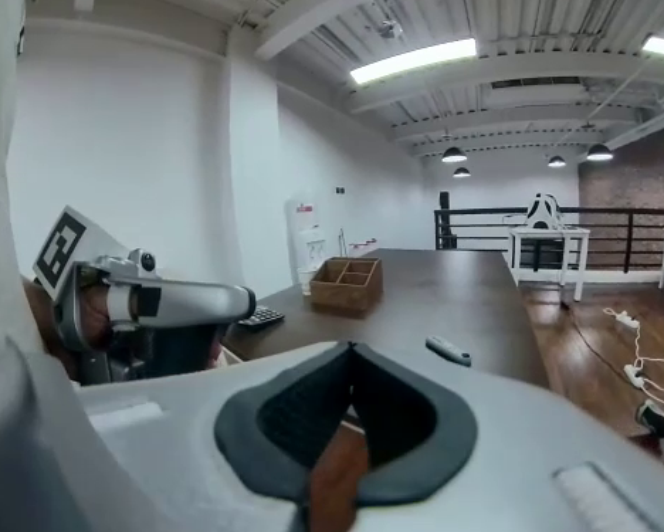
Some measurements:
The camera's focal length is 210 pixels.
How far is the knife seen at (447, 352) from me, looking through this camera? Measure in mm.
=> 358 millimetres
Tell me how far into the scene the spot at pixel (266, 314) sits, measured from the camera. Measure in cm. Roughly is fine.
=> 57 centimetres
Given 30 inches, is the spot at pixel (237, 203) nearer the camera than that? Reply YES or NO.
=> NO
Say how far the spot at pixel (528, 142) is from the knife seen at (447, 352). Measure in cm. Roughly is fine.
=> 573 centimetres
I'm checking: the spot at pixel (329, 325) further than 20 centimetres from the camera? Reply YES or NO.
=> YES
